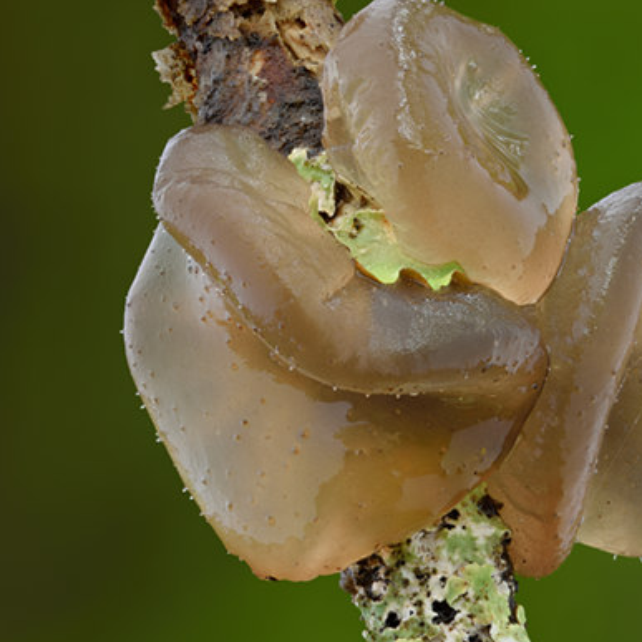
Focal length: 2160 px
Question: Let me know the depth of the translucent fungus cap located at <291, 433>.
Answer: about 9.2cm

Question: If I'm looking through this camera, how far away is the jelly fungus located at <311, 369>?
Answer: about 9.0cm

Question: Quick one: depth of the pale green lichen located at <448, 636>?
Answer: about 9.3cm

